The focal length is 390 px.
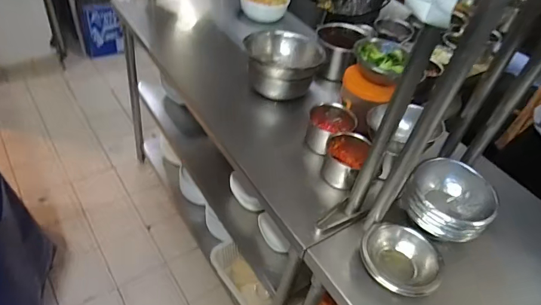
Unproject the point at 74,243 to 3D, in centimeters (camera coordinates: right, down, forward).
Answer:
(-81.7, 37.7, 163.2)

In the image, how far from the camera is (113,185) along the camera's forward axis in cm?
186.3

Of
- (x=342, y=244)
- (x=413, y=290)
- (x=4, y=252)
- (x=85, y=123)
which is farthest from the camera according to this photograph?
(x=85, y=123)

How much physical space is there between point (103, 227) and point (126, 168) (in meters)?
0.329

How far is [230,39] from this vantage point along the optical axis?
4.835 ft

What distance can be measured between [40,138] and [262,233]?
1.413m

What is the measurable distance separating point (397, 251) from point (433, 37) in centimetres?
42.6

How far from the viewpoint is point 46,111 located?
212.2 cm

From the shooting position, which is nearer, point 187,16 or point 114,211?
point 187,16

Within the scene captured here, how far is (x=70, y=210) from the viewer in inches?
68.62

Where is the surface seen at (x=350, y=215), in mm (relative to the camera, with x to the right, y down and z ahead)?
(171, 134, 835)

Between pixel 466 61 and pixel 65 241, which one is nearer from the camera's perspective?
pixel 466 61

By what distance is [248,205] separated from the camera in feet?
4.068

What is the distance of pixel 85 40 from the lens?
242.0 cm

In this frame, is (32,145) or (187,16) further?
(32,145)

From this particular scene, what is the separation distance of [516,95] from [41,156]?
1.943 meters

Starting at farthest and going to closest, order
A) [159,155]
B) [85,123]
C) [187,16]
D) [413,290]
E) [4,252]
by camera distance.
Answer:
[85,123] > [159,155] > [187,16] > [4,252] > [413,290]

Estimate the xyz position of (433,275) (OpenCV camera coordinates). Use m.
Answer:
(0.302, 0.227, 0.723)

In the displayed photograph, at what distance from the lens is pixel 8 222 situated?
1.050m

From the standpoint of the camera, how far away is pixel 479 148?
890mm

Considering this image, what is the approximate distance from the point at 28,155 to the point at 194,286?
41.71 inches

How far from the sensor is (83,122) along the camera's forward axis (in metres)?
2.121

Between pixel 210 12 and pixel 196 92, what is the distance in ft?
0.992
